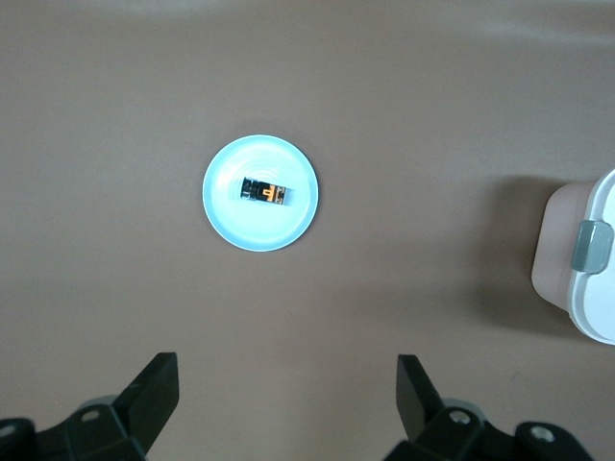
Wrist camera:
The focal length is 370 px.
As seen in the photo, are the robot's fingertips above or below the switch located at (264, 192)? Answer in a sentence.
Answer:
The robot's fingertips appear below the switch located at (264, 192) in the photo.
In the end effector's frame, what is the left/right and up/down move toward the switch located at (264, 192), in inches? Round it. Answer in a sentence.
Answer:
Depth aside, aligning with the switch located at (264, 192) needs a move of 2 inches left and 4 inches up.
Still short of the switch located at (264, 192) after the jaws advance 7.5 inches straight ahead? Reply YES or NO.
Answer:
YES
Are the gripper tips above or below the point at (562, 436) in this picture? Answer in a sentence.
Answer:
The gripper tips appear above the point at (562, 436) in the picture.
